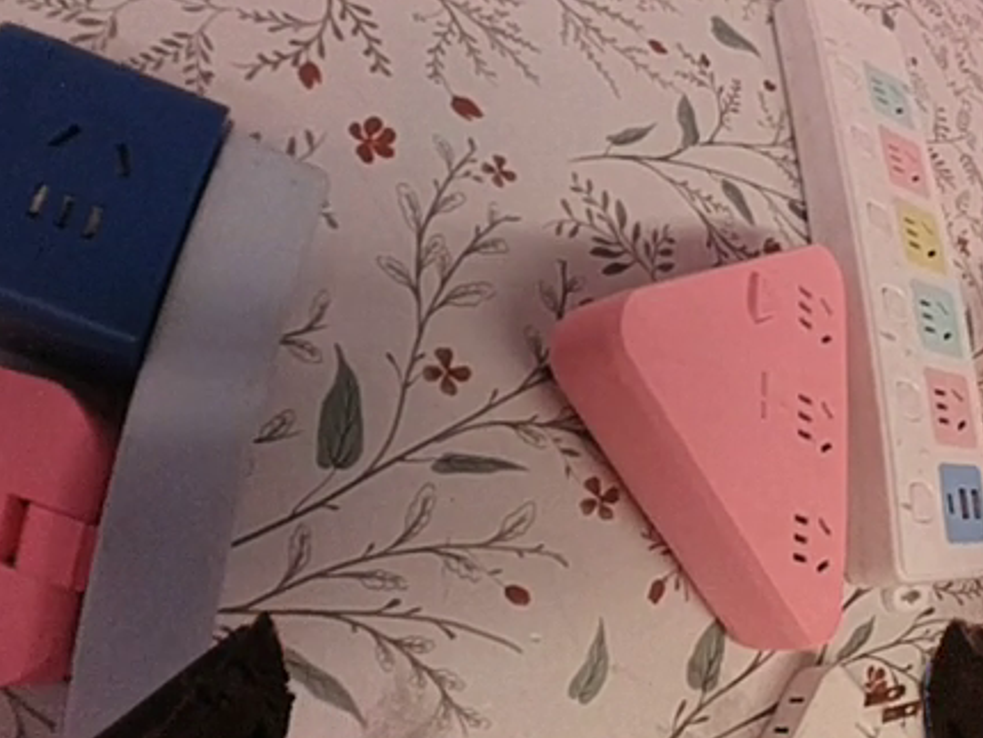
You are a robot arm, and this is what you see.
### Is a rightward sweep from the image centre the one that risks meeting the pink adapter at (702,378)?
Yes.

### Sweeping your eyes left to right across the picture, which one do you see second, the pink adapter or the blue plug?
The pink adapter.

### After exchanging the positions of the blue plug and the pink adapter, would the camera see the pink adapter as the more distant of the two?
No.

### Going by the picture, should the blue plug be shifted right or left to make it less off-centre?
Right.

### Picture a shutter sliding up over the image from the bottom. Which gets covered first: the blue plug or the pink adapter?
The pink adapter.

